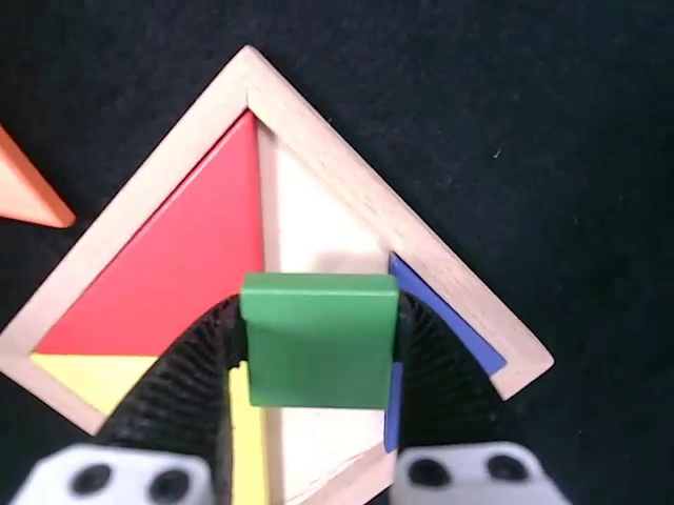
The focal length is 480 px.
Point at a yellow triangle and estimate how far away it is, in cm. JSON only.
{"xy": [90, 380], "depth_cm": 14.7}
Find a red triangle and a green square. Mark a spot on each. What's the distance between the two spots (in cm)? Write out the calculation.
Red triangle: pixel (180, 274), depth ≈ 13.2 cm
Green square: pixel (317, 341), depth ≈ 11.9 cm
Difference across the image ≈ 4.1 cm
Depth difference = 13.2 − 11.9 = 1.3 cm
Straight-line distance = √(difference across the image² + depth difference²) = √(4.1² + 1.3²) = 4.3 cm
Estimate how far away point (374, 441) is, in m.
0.161
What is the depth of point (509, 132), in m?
0.129
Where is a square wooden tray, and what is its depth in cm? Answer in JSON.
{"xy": [348, 169], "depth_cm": 12.8}
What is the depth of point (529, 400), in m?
0.157
